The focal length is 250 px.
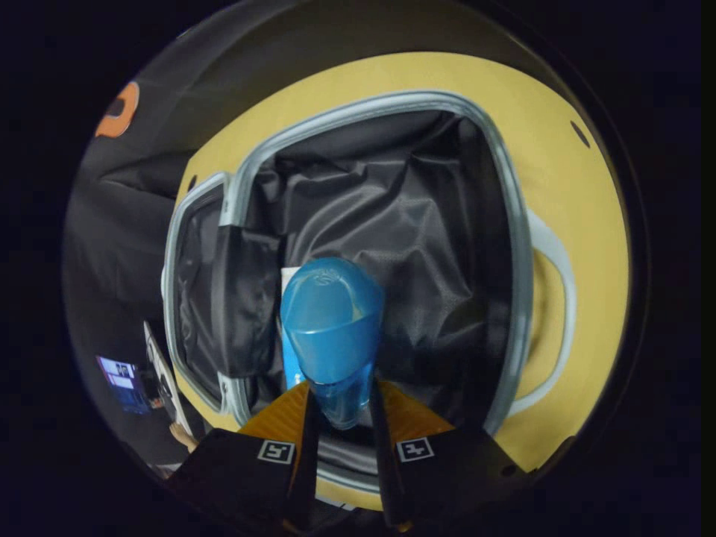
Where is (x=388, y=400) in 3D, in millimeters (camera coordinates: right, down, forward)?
(16, 73, 104)

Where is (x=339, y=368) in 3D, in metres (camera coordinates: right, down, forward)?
(-0.007, 0.043, 0.087)

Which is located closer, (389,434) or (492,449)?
(492,449)

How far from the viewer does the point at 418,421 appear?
0.083 meters

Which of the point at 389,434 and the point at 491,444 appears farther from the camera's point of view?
the point at 389,434

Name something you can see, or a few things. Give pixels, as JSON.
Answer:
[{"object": "bottle", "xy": [332, 321]}]

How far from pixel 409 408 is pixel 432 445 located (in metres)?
0.036

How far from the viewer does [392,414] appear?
91mm

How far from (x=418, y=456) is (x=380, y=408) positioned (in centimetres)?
4.5

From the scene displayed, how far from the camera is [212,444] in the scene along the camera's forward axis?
5.2 centimetres

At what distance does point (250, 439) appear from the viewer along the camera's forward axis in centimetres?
6.0

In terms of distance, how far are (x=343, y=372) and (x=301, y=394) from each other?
42mm

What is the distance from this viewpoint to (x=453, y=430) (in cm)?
6.7

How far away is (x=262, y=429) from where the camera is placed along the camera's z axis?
0.236ft

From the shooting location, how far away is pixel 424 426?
7.8 cm

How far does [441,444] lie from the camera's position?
0.059m
